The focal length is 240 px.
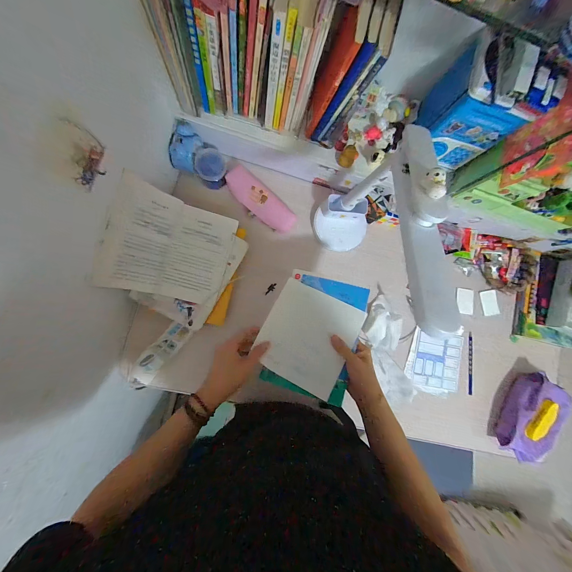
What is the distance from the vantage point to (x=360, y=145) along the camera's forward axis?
54.1cm

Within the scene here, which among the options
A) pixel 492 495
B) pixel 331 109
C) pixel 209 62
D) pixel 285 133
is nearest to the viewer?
pixel 209 62

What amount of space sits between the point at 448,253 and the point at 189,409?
750mm

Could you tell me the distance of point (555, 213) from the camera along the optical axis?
55.0 cm

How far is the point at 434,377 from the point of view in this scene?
66.4 centimetres

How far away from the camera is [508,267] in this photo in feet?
2.320

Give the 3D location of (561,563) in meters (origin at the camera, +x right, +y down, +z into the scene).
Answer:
(1.349, 1.359, 1.174)

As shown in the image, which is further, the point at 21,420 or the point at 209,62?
the point at 209,62

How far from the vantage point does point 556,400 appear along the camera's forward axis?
649 millimetres

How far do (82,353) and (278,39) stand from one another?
0.581 meters

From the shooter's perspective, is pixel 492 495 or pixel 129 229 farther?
pixel 492 495

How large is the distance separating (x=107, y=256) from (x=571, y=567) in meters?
2.304

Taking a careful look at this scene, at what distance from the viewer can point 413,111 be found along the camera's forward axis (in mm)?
530

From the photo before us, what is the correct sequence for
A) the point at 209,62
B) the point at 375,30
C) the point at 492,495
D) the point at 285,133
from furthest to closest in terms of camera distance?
the point at 492,495, the point at 285,133, the point at 209,62, the point at 375,30

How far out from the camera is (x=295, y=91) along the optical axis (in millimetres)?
424

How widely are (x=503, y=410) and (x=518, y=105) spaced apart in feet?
2.439

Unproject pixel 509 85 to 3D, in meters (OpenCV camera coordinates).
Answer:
(0.329, -0.295, 0.353)

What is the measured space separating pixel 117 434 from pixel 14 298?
434 mm

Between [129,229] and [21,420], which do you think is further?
[129,229]

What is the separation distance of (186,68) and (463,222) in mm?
734

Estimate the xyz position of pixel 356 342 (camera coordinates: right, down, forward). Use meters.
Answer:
(0.137, 0.109, 0.463)

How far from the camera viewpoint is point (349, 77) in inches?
14.83

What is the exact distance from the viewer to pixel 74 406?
428mm
